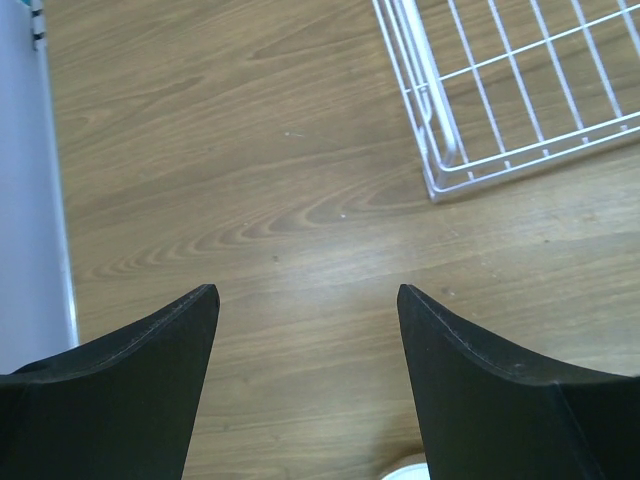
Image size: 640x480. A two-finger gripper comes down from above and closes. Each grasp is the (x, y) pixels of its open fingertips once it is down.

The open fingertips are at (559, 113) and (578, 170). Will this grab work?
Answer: Yes

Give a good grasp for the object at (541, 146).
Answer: [[539, 131], [550, 163]]

